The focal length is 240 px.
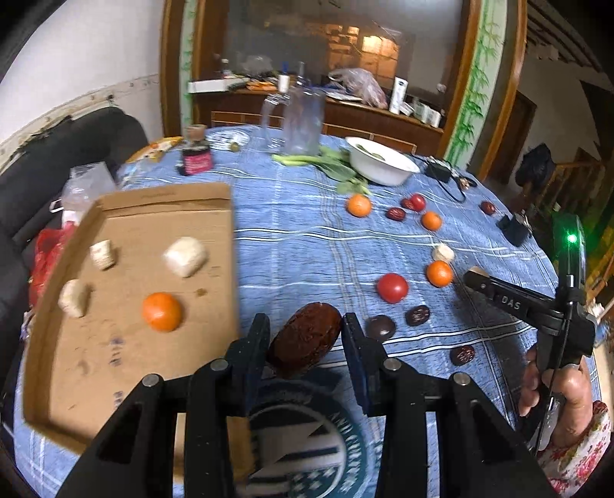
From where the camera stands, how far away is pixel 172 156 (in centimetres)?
40.9

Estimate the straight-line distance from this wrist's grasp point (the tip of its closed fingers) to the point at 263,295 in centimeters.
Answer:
9.3

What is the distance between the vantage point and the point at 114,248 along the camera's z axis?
0.711 feet

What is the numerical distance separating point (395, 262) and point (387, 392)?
22.0 centimetres

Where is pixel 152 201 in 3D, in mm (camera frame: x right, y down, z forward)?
(-203, -75, 259)

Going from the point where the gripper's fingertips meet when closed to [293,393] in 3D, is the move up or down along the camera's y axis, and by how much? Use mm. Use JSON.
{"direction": "down", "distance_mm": 66}

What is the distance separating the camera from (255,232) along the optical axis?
0.276 metres

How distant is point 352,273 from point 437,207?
0.274 meters

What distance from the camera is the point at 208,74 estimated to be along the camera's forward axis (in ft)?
2.881

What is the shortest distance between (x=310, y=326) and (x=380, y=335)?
103 millimetres

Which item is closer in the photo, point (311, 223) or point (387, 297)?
point (387, 297)

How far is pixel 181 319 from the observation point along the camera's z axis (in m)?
0.179

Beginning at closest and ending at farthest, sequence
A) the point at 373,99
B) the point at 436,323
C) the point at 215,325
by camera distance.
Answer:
the point at 215,325, the point at 436,323, the point at 373,99

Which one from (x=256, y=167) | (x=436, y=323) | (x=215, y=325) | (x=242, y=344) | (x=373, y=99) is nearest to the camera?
(x=242, y=344)

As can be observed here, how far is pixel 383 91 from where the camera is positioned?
0.776m

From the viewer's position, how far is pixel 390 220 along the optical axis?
338 mm

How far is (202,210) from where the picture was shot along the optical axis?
11.29 inches

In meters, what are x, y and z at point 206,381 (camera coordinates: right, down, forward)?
(-0.034, 0.042, 0.067)

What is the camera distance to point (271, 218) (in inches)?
11.69

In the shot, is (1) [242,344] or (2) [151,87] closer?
(1) [242,344]

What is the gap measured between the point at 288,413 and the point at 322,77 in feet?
4.039

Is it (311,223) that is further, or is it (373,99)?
(373,99)

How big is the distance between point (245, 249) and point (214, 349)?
4.67 inches

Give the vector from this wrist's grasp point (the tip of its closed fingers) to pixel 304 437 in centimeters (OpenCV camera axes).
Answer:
(-0.1, 9.2, 0.0)

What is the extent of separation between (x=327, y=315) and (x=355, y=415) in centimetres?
10.1

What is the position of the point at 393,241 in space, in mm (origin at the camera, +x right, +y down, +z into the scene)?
(116, -22, 298)

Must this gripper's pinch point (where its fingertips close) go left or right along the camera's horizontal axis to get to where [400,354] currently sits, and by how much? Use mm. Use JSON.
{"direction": "right", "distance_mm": 85}
